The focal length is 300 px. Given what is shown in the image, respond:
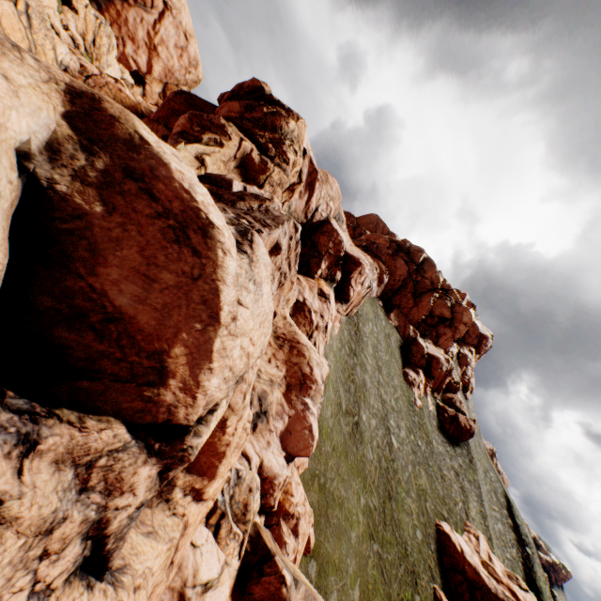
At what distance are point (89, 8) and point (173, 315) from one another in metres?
60.5

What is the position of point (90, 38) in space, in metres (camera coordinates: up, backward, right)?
(36.14, -41.38, -28.90)

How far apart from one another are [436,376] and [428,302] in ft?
40.6

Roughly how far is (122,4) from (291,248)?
6619 centimetres

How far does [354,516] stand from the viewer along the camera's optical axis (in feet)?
76.7

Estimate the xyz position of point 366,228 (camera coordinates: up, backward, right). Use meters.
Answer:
(16.08, -67.25, 14.82)

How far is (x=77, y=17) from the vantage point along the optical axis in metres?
39.4

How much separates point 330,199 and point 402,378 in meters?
29.7

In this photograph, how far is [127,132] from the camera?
152 inches

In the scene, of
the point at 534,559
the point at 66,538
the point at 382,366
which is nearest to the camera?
the point at 66,538

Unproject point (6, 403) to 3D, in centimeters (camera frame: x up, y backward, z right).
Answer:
(-103, -302, -296)

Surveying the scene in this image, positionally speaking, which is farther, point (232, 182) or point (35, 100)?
point (232, 182)

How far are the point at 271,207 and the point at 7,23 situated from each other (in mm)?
24142

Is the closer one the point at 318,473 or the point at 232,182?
the point at 232,182

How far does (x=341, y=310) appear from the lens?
96.3 ft

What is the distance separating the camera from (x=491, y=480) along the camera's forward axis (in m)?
62.5

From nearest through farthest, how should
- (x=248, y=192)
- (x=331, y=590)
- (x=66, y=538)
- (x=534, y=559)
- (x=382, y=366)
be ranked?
1. (x=66, y=538)
2. (x=248, y=192)
3. (x=331, y=590)
4. (x=382, y=366)
5. (x=534, y=559)

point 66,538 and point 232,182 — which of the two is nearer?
point 66,538

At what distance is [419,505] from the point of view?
32.7m

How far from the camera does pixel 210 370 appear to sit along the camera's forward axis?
13.5 ft

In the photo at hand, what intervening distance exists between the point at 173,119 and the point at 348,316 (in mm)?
24368

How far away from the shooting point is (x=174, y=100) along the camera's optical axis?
18.1m

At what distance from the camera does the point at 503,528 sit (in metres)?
56.1
